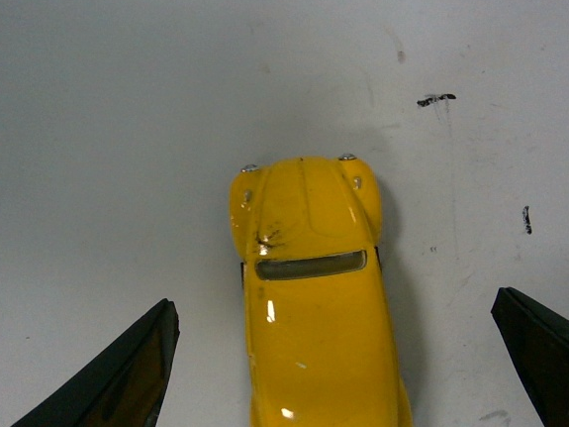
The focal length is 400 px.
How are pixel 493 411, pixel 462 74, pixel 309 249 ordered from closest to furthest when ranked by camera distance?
pixel 309 249 → pixel 493 411 → pixel 462 74

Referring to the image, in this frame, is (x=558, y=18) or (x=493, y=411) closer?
(x=493, y=411)

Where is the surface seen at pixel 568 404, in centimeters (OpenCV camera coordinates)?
(5.6, 3.8, 7.6)

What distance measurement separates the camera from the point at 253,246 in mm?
116

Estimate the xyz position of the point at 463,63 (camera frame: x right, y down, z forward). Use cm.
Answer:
(7.5, -6.2, 16.3)

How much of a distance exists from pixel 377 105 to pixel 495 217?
6.3 cm

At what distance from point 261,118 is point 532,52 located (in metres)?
0.117

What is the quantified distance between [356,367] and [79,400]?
0.066m

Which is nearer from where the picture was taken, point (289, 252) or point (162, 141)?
point (289, 252)

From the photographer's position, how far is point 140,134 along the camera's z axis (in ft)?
0.513

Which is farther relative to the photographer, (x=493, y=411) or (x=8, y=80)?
(x=8, y=80)

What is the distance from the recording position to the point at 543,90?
0.522 ft

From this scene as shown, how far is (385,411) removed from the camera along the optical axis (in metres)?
0.104

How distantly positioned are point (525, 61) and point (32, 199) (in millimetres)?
207

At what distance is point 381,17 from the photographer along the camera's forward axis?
0.552 feet

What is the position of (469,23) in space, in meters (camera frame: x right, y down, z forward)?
(0.079, -0.081, 0.167)

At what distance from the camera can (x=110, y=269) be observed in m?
0.145

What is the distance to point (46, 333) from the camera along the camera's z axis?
0.141 m

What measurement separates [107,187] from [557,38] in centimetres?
19.5

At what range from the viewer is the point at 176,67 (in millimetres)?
163

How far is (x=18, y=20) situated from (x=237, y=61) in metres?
0.098

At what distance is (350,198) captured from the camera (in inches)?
4.73

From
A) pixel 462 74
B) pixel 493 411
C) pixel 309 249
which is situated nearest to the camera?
pixel 309 249
